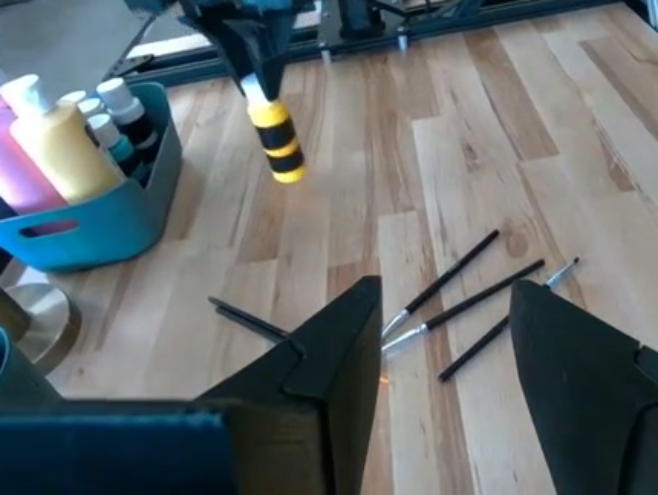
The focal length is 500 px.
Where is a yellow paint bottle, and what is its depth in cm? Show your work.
Pixel: (80, 170)
Opposite edges: (30, 155), (83, 119)
Size in the image = √((83 − 30)² + (155 − 119)²) = 64 px
True size ≈ 4.8 cm
Distance = focal length × true size ÷ size in the image = 500 × 4.8 ÷ 64 = 37.5 cm
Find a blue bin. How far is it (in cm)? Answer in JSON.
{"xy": [120, 219], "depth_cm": 41.8}
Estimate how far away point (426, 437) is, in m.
0.29
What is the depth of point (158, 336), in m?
0.38
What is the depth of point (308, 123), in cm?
57.3
